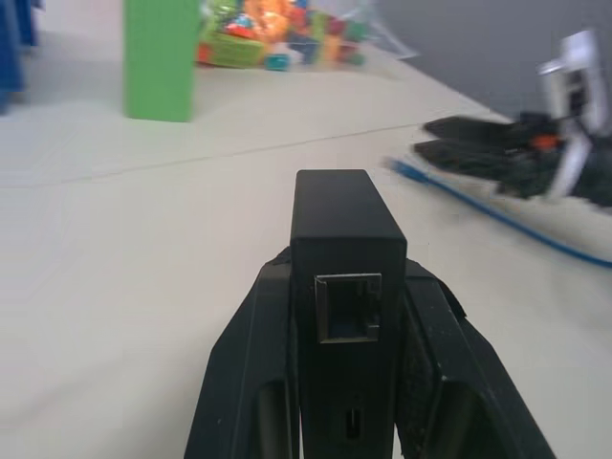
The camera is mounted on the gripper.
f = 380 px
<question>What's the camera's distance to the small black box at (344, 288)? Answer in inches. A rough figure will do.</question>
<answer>3 in</answer>
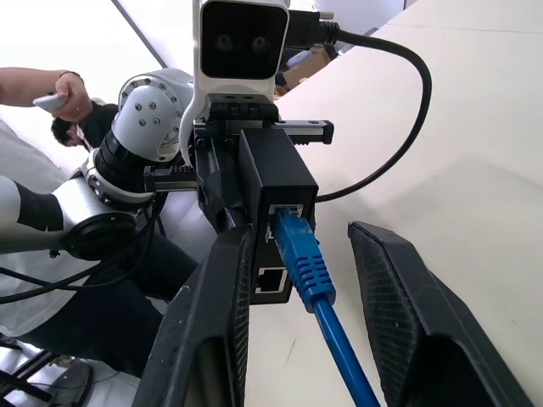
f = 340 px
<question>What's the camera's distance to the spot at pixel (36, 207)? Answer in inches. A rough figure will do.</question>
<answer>11 in</answer>
